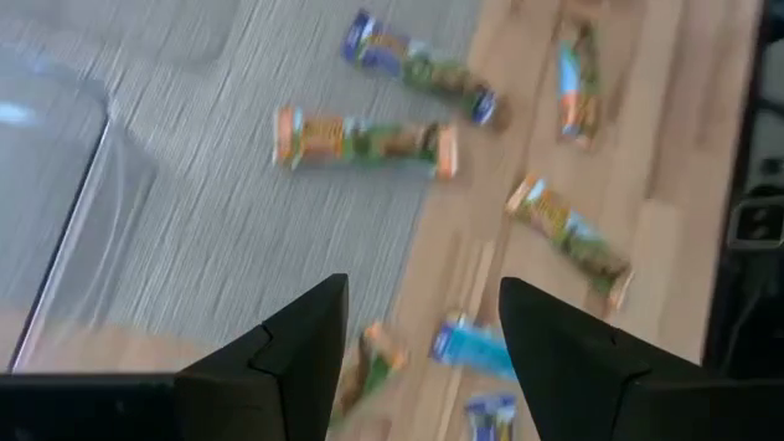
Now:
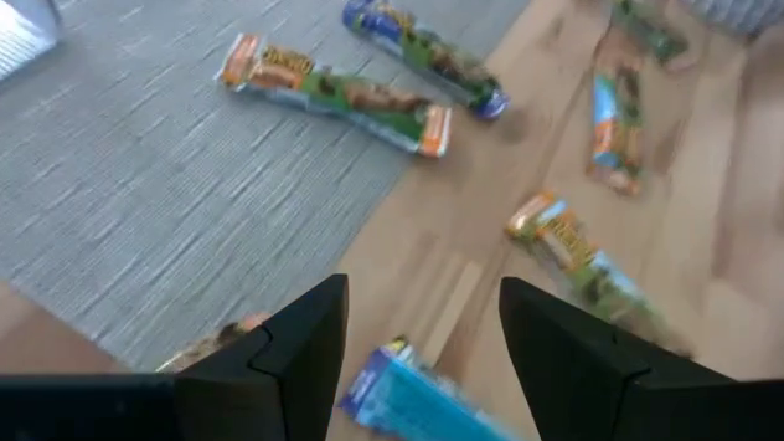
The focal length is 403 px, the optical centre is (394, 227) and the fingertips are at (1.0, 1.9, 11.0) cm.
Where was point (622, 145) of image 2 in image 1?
[583, 115]
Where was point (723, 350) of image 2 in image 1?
[652, 256]
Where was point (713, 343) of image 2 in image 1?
[644, 252]
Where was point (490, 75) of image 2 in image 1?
[478, 81]
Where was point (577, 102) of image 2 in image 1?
[546, 74]
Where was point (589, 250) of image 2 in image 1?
[563, 215]
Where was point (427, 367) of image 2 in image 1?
[474, 321]
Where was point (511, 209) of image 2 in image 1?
[507, 193]
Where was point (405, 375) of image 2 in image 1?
[465, 333]
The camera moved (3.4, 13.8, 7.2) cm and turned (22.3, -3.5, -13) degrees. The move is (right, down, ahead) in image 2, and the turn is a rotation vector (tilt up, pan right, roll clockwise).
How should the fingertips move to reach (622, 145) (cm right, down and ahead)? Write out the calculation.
Match in image 1: (583, 115)
Lens distortion: small
Without the rotation = (583, 115) rotated by (-22.3, 3.5, 13) degrees = (615, 322)
Shift in y = 322 − 145 = 177 px
Pixels from centre = 322 − 227 = 95 px
Depth = (focal length × move down − pixels from centre × move ahead) ÷ shift = (403 × 13.8 − 95 × 7.2) ÷ 177 = (5561.4 − 684) ÷ 177 = 4877.4 ÷ 177 = 27.6 cm
Right of the camera = (x − centre x) × depth ÷ focal length = (622 − 394) × 27.6 ÷ 403 = 15.6 cm
Down from the camera = (y − centre y) × depth ÷ focal length = (145 − 227) × 27.6 ÷ 403 = -5.6 cm
Offset = (right, down, depth) − fingertips = (15.6, -5.6, 27.6) − (1.0, 1.9, 11.0) = (14.6, -7.5, 16.6) cm
Between the fingers? no
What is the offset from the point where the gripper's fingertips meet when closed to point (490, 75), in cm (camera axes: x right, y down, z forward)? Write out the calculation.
Match in image 1: (478, 81)
Lens distortion: small
Without the rotation = (478, 81) rotated by (-22.3, 3.5, 13) degrees = (511, 266)
Shift in y = 266 − 75 = 191 px
Pixels from centre = 266 − 227 = 39 px
Depth = (focal length × move down − pixels from centre × move ahead) ÷ shift = (403 × 13.8 − 39 × 7.2) ÷ 191 = (5561.4 − 280.8) ÷ 191 = 5280.6 ÷ 191 = 27.6 cm
Right of the camera = (x − centre x) × depth ÷ focal length = (490 − 394) × 27.6 ÷ 403 = 6.6 cm
Down from the camera = (y − centre y) × depth ÷ focal length = (75 − 227) × 27.6 ÷ 403 = -10.4 cm
Offset = (right, down, depth) − fingertips = (6.6, -10.4, 27.6) − (1.0, 1.9, 11.0) = (5.6, -12.3, 16.6) cm
Between the fingers? no
